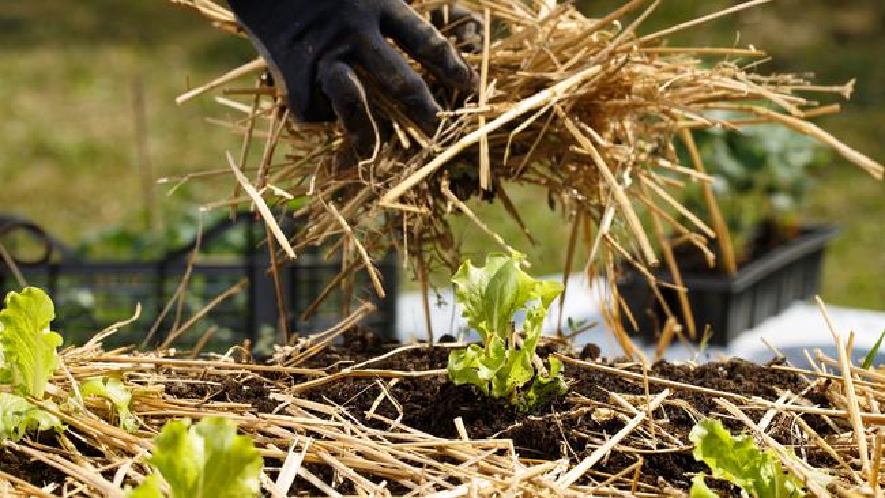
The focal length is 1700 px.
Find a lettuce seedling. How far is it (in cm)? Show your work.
Position in the image: (500, 334)
Edges: (492, 255), (520, 408)
Span in pixels = √((520 - 492)² + (408 - 255)²) = 156 px
Actual span ≈ 11.3 cm
Depth = focal length · actual span / span in pixels = 1700 · 11.3 / 156 = 123.1 cm
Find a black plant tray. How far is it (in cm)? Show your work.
Position in the image: (738, 289)
Edges: (629, 327), (823, 261)
Span in pixels = √((823 - 629)² + (327 - 261)²) = 205 px
Actual span ≈ 25.6 cm
Depth = focal length · actual span / span in pixels = 1700 · 25.6 / 205 = 212.3 cm
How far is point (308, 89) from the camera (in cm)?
137.3
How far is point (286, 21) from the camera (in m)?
1.379
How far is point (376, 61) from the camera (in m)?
1.350
